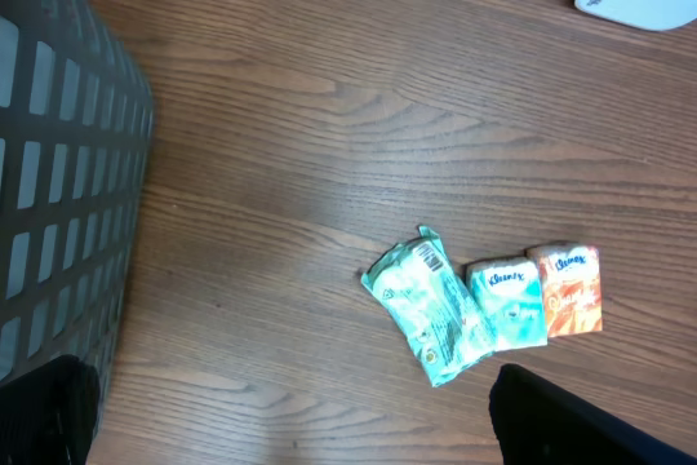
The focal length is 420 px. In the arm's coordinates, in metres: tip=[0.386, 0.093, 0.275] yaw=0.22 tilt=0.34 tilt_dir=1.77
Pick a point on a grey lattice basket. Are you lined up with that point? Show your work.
Grey lattice basket: pixel (58, 114)
Spot straight below the gripper: (288, 234)
Offset right in the image ≈ -0.095 m
Offset up in the image ≈ 0.074 m
Image right, in the arm's axes = (cos(yaw), sin(yaw)) = (cos(0.22), sin(0.22)) = (0.976, 0.218)
Image up, in the arm's axes = (-sin(yaw), cos(yaw)) = (-0.218, 0.976)
Move = offset right · image right + offset up · image up = -0.095 · (0.976, 0.218) + 0.074 · (-0.218, 0.976) = (-0.109, 0.052) m
Goal = tip + move = (0.386, 0.093) + (-0.109, 0.052) = (0.277, 0.145) m
Length of the move = √((-0.109)² + 0.052²) = 0.121 m
Lined up (within 0.02 m)? 0.121 ≥ 0.02, so no
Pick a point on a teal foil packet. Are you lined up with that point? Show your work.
Teal foil packet: pixel (411, 279)
Spot straight below the gripper: (288, 234)
Offset right in the image ≈ 0.104 m
Offset up in the image ≈ -0.035 m
Image right, in the arm's axes = (cos(yaw), sin(yaw)) = (cos(0.22), sin(0.22)) = (0.976, 0.218)
Image up, in the arm's axes = (-sin(yaw), cos(yaw)) = (-0.218, 0.976)
Move = offset right · image right + offset up · image up = 0.104 · (0.976, 0.218) + (-0.035) · (-0.218, 0.976) = (0.109, -0.011) m
Goal = tip + move = (0.386, 0.093) + (0.109, -0.011) = (0.495, 0.082) m
Length of the move = √(0.109² + (-0.011)²) = 0.110 m
Lined up (within 0.02 m)? 0.110 ≥ 0.02, so no
